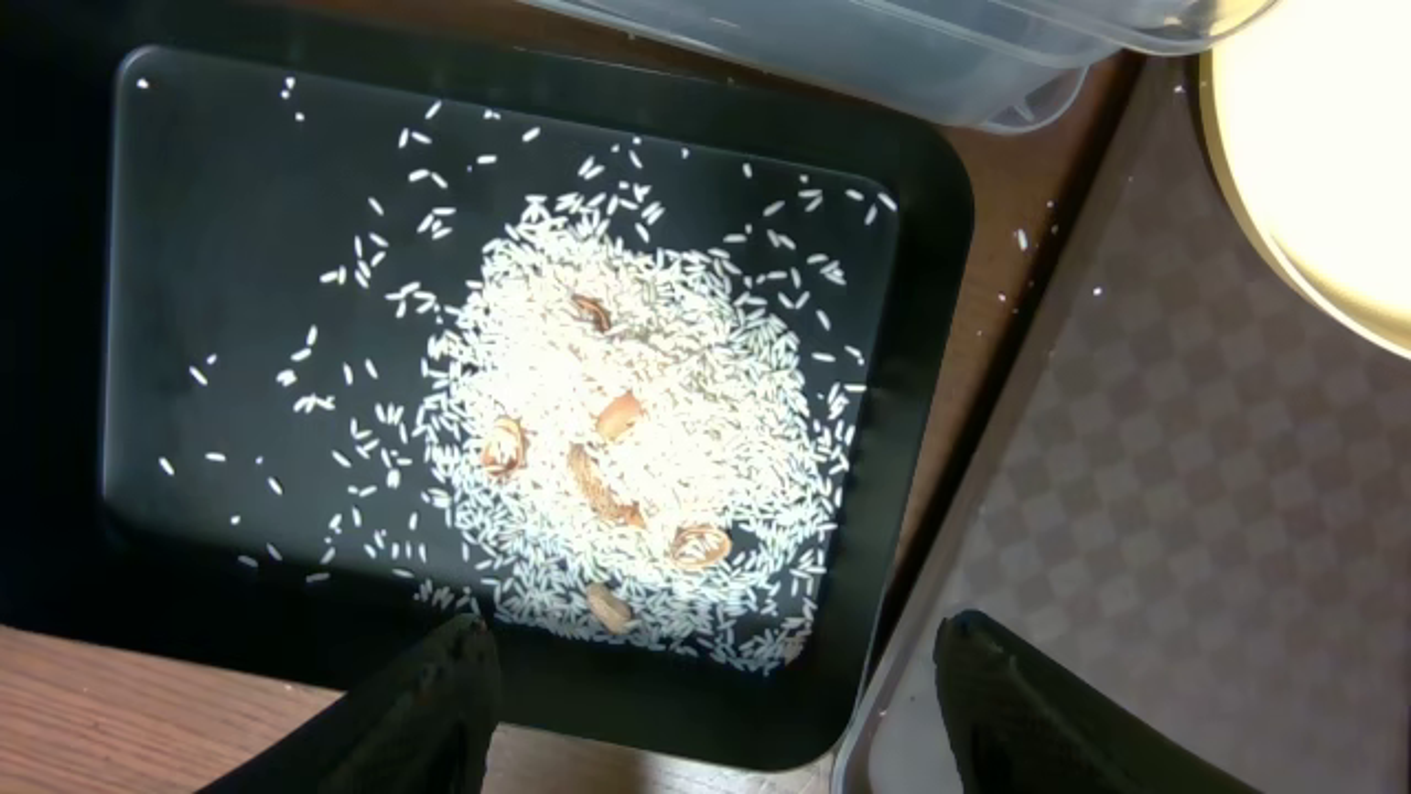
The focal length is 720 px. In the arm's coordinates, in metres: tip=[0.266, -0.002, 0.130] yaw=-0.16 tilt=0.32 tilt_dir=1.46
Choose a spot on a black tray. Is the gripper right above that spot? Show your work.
Black tray: at (104, 583)
Going straight down, the gripper lands at: (714, 444)
Offset right in the image ≈ -0.204 m
Offset up in the image ≈ -0.049 m
Image right, in the arm's axes = (cos(yaw), sin(yaw)) = (cos(-0.16), sin(-0.16)) = (0.987, -0.159)
Image up, in the arm's axes = (-sin(yaw), cos(yaw)) = (0.159, 0.987)
Move = offset right × image right + offset up × image up = -0.204 × (0.987, -0.159) + (-0.049) × (0.159, 0.987) = (-0.209, -0.016) m
Target = tip + move = (0.266, -0.002) + (-0.209, -0.016) = (0.057, -0.018) m
Length of the move = √((-0.209)² + (-0.016)²) = 0.210 m
Lined up (within 0.02 m)? 0.210 ≥ 0.02, so no
